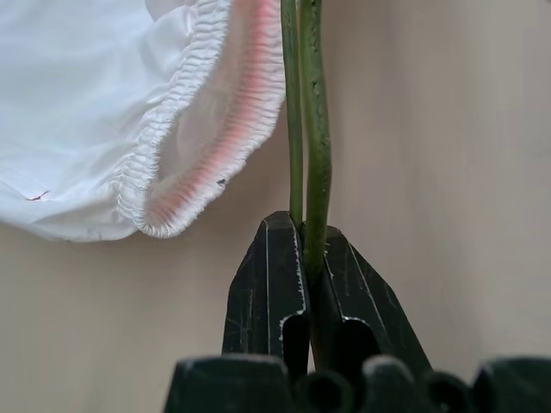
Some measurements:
From the viewpoint, the surface at (x=536, y=352) is farther than the surface at (x=325, y=265) by approximately 8.1 cm.
The actual distance between the surface at (x=325, y=265) and the surface at (x=304, y=255) is close to 0.5 cm.
The camera depth at the surface at (x=313, y=243) is 6.9 cm.
The surface at (x=294, y=266) appears at a camera distance of 6.6 cm.
